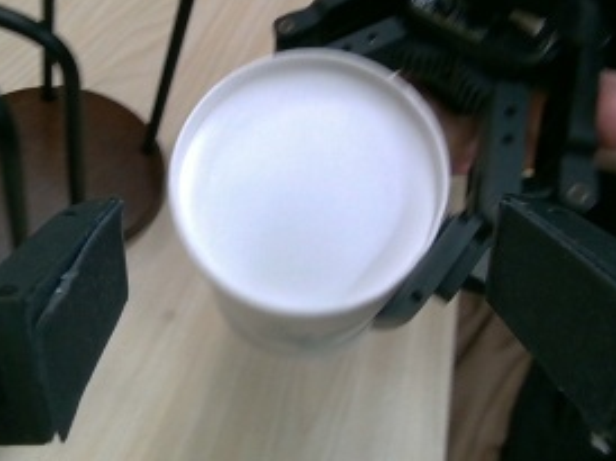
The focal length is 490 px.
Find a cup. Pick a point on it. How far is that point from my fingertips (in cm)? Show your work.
Where the fingertips would meet: at (305, 219), depth ≈ 11.2 cm
Cup: at (309, 174), depth ≈ 9.5 cm
Ahead = object depth − fingertip depth = 9.5 − 11.2 = -1.7 cm
Right of the fingertips ≈ -0.1 cm
Down from the fingertips ≈ -1.0 cm
Total distance = √(ahead² + right² + down²) = √((-1.7)² + (-0.1)² + (-1.0)²) = 2.0 cm
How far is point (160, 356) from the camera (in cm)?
22.0
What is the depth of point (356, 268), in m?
0.09
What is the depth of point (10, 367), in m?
0.06
